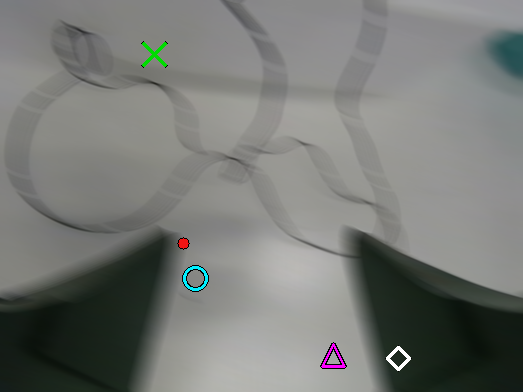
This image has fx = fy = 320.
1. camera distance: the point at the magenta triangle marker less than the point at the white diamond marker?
no
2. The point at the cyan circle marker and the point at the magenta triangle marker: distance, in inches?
5.0 inches
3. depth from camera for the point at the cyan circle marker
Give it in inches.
9.2 inches
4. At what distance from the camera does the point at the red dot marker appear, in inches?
9.2 inches
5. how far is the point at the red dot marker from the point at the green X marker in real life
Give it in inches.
5.1 inches
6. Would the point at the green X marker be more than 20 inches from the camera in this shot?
no
